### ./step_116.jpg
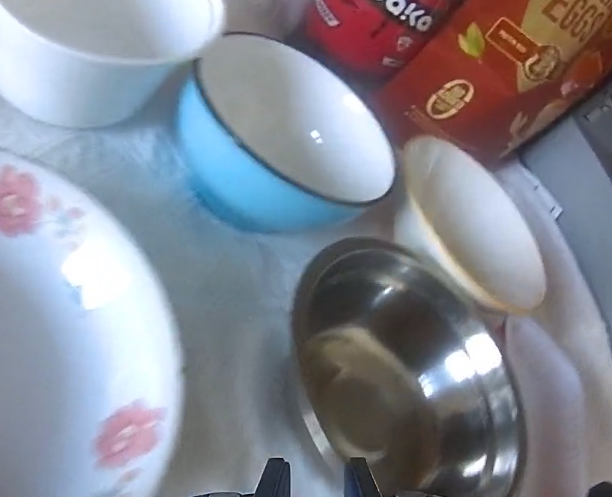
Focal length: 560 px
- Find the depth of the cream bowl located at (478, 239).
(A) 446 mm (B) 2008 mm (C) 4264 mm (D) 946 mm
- A
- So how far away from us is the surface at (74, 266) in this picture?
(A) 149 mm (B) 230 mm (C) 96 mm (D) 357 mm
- B
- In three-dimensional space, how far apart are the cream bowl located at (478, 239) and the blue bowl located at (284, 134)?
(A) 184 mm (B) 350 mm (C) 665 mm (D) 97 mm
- A
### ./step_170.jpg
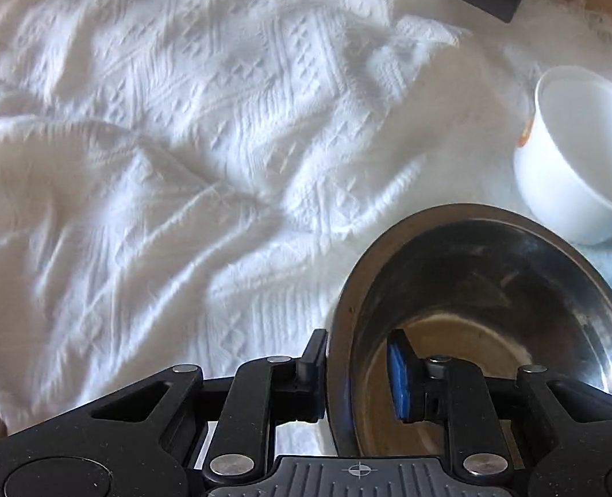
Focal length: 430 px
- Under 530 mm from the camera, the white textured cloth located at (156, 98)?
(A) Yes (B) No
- A
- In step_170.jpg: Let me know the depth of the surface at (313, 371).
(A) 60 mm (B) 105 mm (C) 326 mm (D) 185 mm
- B
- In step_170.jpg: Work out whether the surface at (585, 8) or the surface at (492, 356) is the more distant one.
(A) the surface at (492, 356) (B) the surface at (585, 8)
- B
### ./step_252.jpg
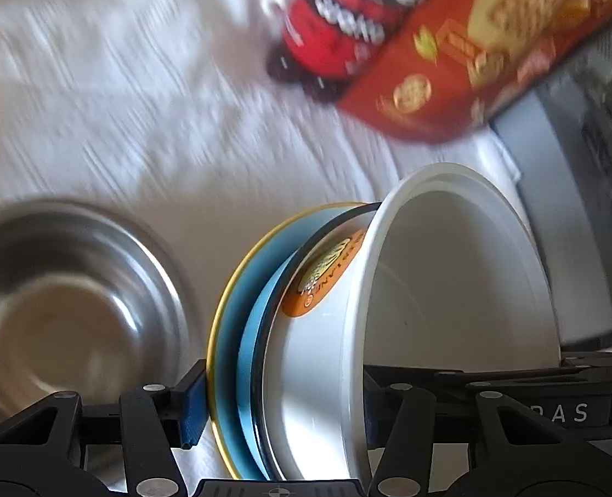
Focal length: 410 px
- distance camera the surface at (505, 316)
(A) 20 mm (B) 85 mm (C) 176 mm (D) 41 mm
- C
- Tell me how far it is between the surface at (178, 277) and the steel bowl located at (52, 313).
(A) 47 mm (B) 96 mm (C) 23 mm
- B
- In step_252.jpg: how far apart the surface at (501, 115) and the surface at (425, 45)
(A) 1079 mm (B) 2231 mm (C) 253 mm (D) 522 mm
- C
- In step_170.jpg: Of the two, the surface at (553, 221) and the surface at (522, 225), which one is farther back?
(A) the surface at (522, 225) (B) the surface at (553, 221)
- B
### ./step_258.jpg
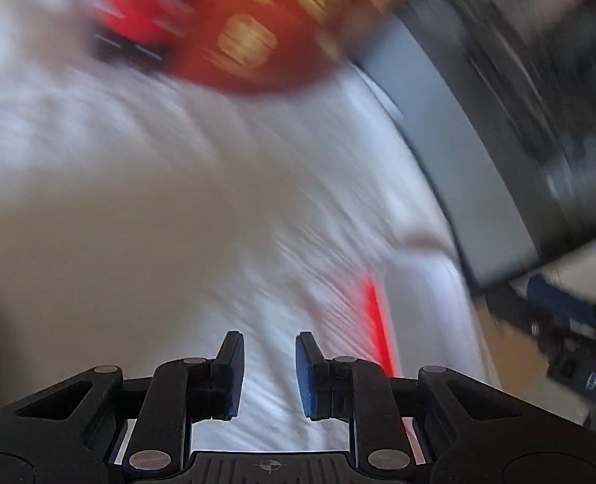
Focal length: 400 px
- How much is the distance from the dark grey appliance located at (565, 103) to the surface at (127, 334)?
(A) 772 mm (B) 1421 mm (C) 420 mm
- C
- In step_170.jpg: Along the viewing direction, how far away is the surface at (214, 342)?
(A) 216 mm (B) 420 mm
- A
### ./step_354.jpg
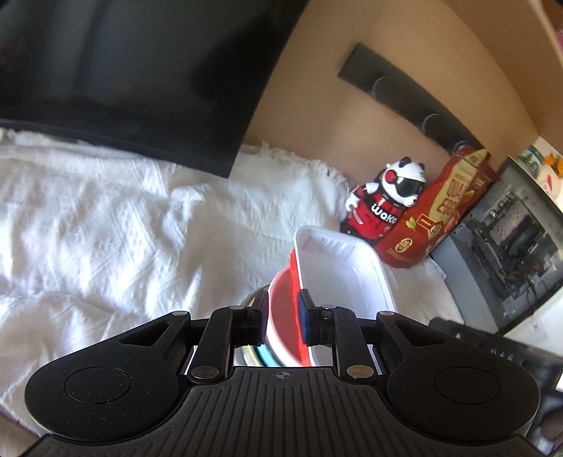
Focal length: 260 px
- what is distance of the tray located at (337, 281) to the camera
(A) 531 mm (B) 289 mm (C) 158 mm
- B
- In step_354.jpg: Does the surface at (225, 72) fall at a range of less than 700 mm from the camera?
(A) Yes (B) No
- A
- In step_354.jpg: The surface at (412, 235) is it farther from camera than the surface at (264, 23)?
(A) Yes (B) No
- A
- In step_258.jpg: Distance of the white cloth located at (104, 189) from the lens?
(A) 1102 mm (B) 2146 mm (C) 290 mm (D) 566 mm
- C
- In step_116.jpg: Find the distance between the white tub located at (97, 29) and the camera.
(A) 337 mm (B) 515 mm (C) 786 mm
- A
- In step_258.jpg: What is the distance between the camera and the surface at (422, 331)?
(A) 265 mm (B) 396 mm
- B
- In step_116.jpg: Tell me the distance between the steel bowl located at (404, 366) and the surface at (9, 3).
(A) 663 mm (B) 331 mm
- B
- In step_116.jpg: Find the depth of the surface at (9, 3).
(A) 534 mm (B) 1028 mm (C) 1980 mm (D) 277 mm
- D
